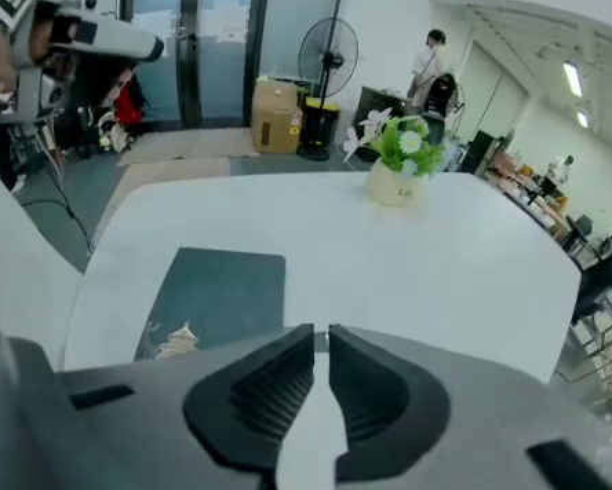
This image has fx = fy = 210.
distance from camera to the notebook at pixel x=217, y=295 = 22 cm
foreground pick, pixel x=137, y=271 vs pixel x=290, y=51 = Pixel x=137, y=271
more distant: pixel x=303, y=289 or pixel x=290, y=65 = Pixel x=290, y=65
nearer item, pixel x=276, y=52 vs pixel x=339, y=189 = Pixel x=339, y=189
camera depth of pixel x=385, y=192 = 40 cm
dist pixel x=339, y=189 to the notebook at pixel x=217, y=295 = 32 cm
